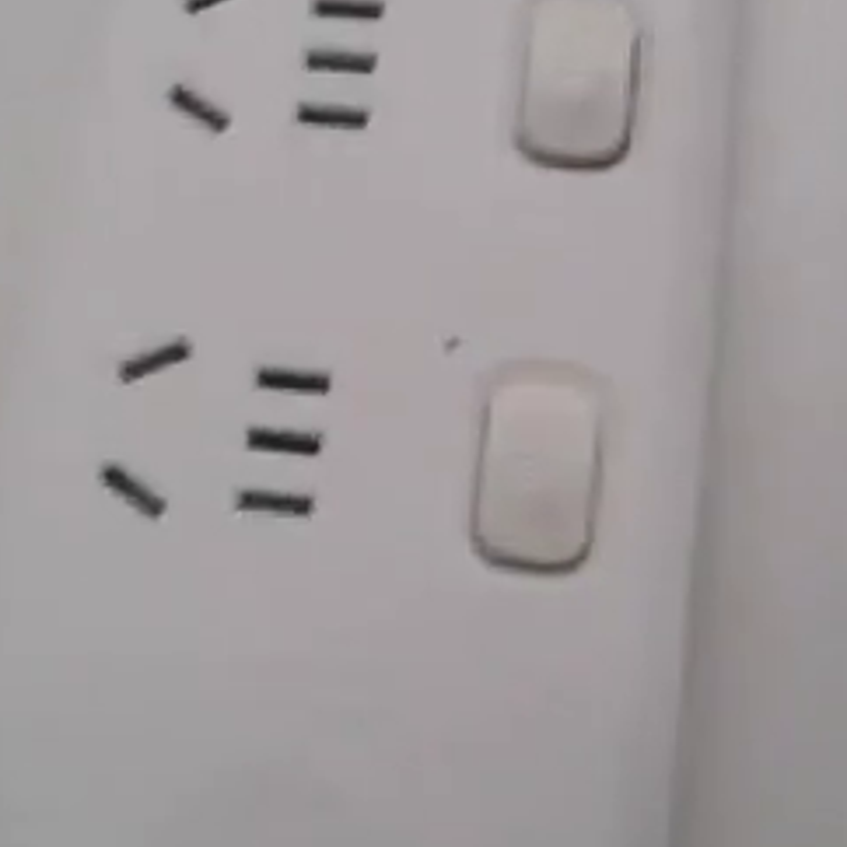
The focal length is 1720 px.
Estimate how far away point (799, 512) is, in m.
0.19
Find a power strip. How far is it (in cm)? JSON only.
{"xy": [320, 677], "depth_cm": 16.3}
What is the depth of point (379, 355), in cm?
17.2
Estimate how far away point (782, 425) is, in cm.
19.5
